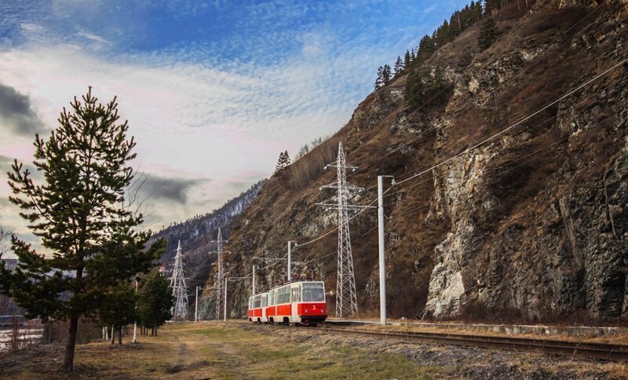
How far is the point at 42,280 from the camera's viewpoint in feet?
55.4

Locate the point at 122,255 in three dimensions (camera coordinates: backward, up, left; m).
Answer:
(-17.84, -2.60, 7.61)

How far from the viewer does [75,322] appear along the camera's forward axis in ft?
59.6

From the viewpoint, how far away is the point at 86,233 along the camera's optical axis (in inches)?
712

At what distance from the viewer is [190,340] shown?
3838 cm

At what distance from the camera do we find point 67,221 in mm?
17875

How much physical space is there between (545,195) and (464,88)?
93.1 ft

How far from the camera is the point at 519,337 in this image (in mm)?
15969

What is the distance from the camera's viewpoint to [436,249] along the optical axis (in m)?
41.4

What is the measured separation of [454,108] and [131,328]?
5688cm

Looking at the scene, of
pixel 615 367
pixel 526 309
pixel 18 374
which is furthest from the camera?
pixel 526 309

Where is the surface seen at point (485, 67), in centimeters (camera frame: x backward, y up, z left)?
(-5397, 1464, -2056)

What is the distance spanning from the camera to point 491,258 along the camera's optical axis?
32375mm

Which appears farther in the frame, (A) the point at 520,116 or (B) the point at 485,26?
(B) the point at 485,26

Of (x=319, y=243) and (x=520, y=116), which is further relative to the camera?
(x=319, y=243)

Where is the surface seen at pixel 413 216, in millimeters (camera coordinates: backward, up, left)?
(-58062, -3392, -12809)

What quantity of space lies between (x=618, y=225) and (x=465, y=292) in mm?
12850

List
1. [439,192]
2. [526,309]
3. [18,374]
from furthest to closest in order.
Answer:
[439,192] > [526,309] > [18,374]

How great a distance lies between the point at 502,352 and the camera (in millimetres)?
13289

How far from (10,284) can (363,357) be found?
1308cm

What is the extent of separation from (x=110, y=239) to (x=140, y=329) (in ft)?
171

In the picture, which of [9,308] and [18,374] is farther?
[9,308]

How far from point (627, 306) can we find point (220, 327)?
149ft
